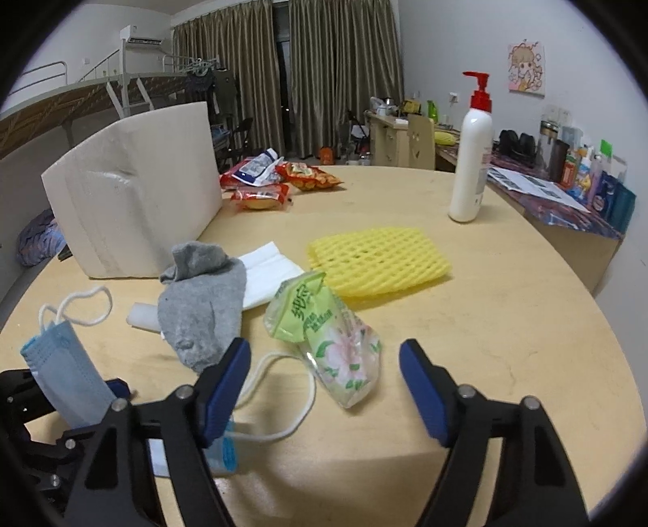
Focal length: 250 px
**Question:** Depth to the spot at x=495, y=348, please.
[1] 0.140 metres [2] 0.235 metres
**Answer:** [1] 0.140 metres

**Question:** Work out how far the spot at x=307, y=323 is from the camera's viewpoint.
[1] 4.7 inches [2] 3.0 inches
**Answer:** [1] 4.7 inches

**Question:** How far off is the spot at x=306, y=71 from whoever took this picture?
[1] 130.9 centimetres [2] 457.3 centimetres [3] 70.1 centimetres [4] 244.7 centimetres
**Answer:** [4] 244.7 centimetres

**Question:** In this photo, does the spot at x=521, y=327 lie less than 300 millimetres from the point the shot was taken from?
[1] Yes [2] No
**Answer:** [1] Yes

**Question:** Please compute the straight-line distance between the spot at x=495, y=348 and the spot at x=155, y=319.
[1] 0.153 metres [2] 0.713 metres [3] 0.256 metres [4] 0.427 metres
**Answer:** [3] 0.256 metres

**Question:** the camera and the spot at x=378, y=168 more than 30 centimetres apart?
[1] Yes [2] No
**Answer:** [1] Yes

